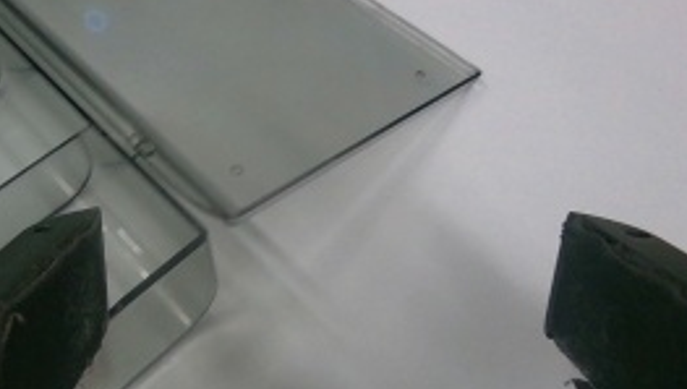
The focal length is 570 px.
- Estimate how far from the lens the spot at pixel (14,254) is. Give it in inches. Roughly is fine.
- roughly 3 inches
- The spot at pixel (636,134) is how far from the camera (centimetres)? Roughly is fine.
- roughly 21 centimetres
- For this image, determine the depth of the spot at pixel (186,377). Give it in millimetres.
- roughly 153 millimetres
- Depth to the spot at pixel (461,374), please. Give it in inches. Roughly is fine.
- roughly 6 inches
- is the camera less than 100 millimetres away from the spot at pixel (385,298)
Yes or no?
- no
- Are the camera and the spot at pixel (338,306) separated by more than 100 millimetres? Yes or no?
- yes
